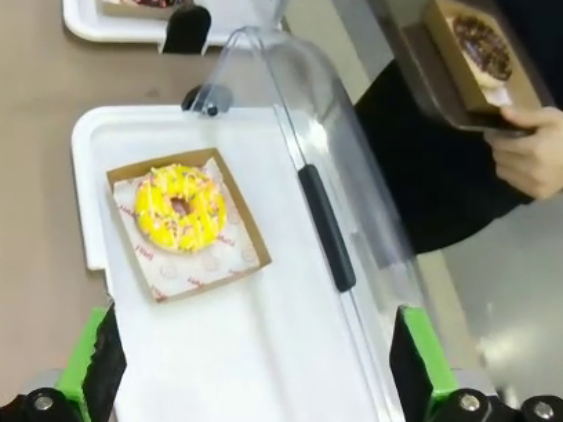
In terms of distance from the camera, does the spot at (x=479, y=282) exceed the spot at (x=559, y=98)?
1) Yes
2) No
1) Yes
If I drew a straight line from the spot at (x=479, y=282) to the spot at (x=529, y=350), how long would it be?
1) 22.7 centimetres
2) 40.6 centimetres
2) 40.6 centimetres
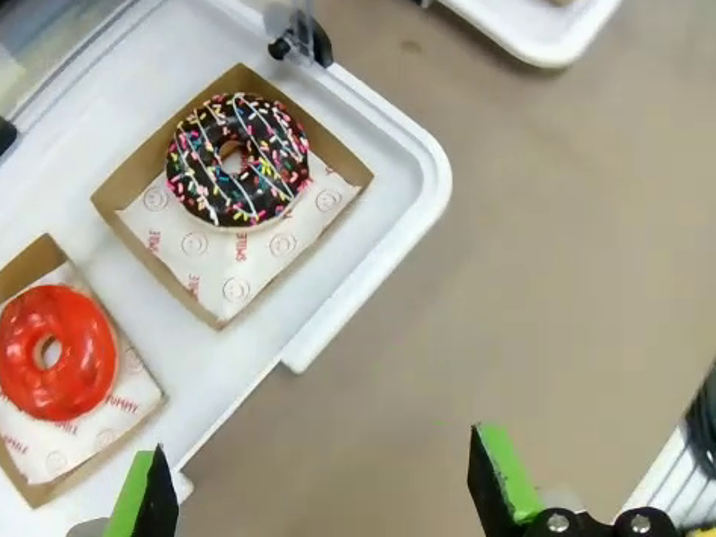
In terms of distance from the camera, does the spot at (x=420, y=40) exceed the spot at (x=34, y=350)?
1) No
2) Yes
2) Yes
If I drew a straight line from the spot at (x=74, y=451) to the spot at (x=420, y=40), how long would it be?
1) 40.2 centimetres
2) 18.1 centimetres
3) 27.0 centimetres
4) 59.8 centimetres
1) 40.2 centimetres
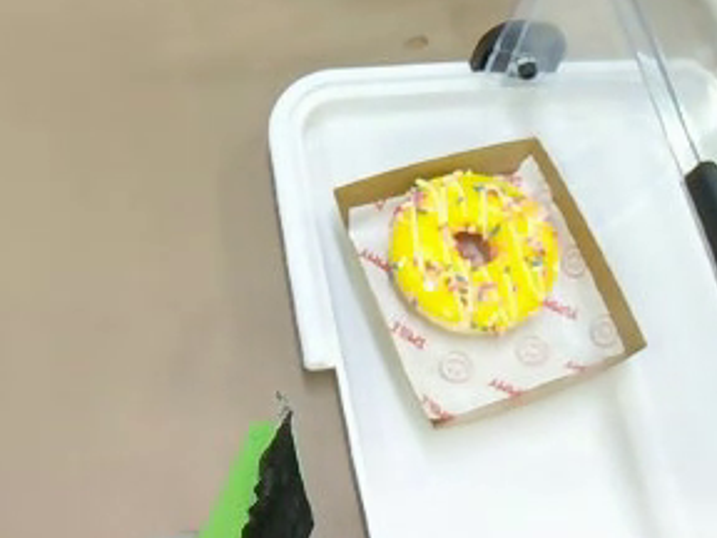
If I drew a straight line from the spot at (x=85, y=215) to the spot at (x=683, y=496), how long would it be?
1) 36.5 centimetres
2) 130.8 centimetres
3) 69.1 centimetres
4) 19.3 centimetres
1) 36.5 centimetres
